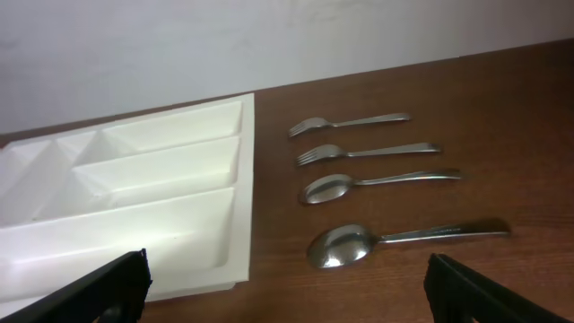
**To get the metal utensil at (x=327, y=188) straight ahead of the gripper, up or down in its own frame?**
down

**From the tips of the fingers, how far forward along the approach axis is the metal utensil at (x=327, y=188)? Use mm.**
226 millimetres

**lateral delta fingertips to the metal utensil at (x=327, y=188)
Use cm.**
4.9 centimetres right

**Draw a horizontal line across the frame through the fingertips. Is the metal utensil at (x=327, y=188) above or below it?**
above

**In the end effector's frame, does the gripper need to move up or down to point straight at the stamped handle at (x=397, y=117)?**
down

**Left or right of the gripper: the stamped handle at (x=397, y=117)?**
right

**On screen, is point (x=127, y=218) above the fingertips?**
yes

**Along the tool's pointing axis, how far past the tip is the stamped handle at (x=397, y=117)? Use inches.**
14.0 inches

